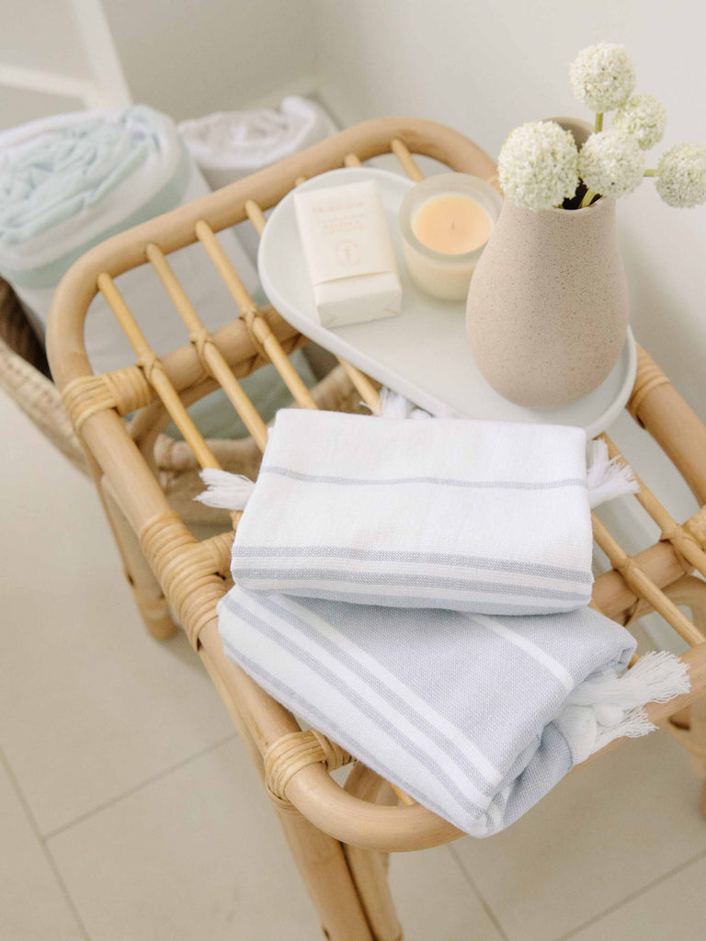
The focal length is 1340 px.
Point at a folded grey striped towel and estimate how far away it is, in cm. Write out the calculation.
Pixel: (452, 692)
Edges: (226, 651), (652, 726)
Apparent size = sqrt((652 - 226)^2 + (726 - 651)^2) = 433 px
True size ≈ 23.9 cm
Distance from the camera = focal length * true size / apparent size = 1340 * 23.9 / 433 = 74.0 cm
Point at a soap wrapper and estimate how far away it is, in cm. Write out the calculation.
Pixel: (349, 254)
Edges: (332, 187), (364, 320)
Apparent size = sqrt((364 - 332)^2 + (320 - 187)^2) = 137 px
True size ≈ 9.1 cm
Distance from the camera = focal length * true size / apparent size = 1340 * 9.1 / 137 = 89.0 cm
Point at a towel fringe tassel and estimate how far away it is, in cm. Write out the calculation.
Pixel: (620, 702)
Edges: (564, 737), (683, 663)
Apparent size = sqrt((683 - 564)^2 + (737 - 663)^2) = 140 px
True size ≈ 7.8 cm
Distance from the camera = focal length * true size / apparent size = 1340 * 7.8 / 140 = 74.7 cm
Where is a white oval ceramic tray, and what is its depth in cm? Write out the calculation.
Pixel: (419, 330)
Edges: (261, 240), (599, 432)
Apparent size = sqrt((599 - 261)^2 + (432 - 240)^2) = 389 px
True size ≈ 25.8 cm
Distance from the camera = focal length * true size / apparent size = 1340 * 25.8 / 389 = 88.9 cm
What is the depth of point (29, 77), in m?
1.415
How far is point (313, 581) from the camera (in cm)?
74.9
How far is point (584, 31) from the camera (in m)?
0.955
